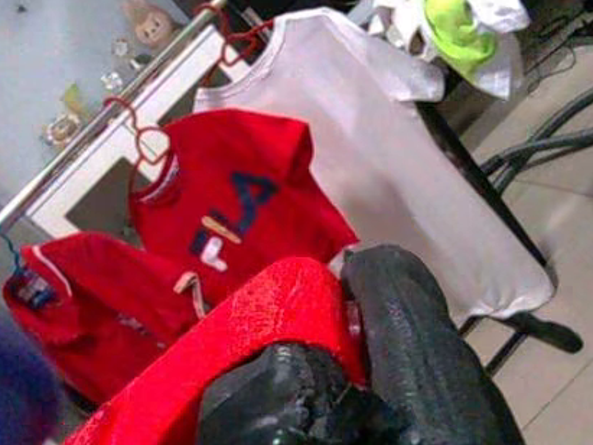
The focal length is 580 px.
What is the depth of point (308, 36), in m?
0.947
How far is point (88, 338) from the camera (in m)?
1.031
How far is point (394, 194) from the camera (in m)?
1.082
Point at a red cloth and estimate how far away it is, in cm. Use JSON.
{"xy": [235, 175], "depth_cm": 96.8}
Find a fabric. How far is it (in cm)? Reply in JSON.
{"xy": [326, 74], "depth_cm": 97.6}
